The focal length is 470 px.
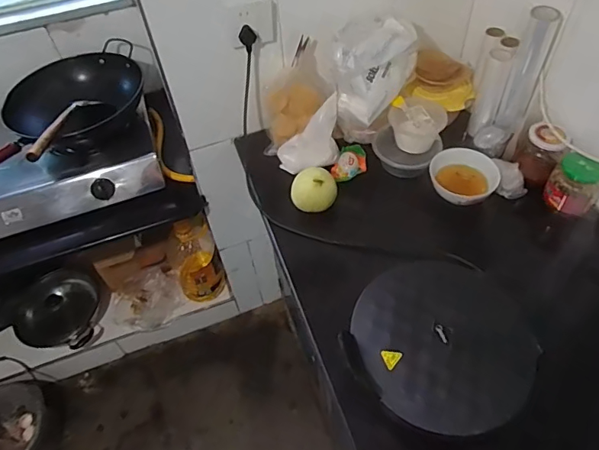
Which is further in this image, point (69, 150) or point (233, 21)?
point (69, 150)

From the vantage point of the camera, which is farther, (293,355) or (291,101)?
(293,355)

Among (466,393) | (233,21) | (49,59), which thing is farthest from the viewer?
(49,59)

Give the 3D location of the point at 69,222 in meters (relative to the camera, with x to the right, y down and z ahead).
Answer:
(-0.612, -0.011, 1.239)

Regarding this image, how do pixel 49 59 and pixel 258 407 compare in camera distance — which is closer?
pixel 49 59

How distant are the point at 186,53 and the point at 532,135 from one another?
0.694 meters

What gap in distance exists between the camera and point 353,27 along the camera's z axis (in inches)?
34.63

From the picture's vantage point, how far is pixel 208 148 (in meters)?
1.093

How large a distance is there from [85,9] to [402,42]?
3.209ft

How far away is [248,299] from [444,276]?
3.494 ft

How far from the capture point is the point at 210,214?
1291 millimetres

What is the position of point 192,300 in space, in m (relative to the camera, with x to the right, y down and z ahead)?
(-0.371, 0.254, 1.653)

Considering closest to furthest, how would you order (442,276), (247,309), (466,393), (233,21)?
(466,393) → (442,276) → (233,21) → (247,309)

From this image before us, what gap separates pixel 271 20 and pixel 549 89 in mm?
566

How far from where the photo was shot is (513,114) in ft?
3.189

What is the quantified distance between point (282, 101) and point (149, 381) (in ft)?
3.832

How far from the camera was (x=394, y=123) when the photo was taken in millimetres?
991

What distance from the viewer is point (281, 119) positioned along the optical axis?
1000mm

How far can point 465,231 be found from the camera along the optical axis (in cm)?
108.3

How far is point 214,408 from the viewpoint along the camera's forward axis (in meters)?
1.605

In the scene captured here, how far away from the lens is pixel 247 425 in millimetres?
1554

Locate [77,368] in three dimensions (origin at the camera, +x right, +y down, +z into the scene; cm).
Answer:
(-76.7, 48.6, 166.9)

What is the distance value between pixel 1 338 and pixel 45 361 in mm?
198
